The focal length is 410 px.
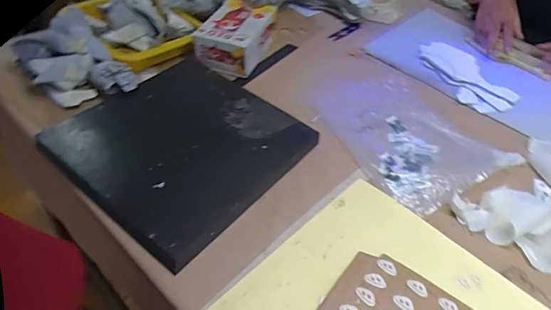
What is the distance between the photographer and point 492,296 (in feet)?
1.607

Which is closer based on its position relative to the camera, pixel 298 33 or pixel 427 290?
pixel 427 290

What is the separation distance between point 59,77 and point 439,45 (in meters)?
0.724

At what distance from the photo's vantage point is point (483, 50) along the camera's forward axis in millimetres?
875

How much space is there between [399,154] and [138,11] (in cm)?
56.8

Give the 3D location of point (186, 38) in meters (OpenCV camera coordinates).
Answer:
(-0.156, -0.205, 0.716)

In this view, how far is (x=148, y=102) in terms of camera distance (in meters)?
0.641

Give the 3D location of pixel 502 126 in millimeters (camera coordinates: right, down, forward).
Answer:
(396, -50, 707)

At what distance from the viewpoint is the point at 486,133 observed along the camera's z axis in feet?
2.249

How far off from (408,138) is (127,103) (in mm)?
460

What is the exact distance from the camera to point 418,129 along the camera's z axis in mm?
676

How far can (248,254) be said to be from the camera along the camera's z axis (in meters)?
0.505

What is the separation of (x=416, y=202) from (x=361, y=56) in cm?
37.2

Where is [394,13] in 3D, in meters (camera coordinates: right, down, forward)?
(0.271, -0.325, 0.930)

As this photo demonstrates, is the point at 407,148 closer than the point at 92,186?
No

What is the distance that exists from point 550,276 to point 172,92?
1.929 feet

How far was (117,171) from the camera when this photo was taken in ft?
1.817

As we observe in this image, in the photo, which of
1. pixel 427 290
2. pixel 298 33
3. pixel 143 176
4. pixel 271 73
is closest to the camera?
pixel 427 290

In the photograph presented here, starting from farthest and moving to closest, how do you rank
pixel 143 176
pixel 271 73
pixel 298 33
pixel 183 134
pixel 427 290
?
pixel 298 33, pixel 271 73, pixel 183 134, pixel 143 176, pixel 427 290

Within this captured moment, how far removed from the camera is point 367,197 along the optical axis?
0.583 meters

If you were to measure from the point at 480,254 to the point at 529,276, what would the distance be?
0.061m

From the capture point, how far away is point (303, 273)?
49.3cm

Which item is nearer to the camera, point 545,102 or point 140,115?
point 140,115
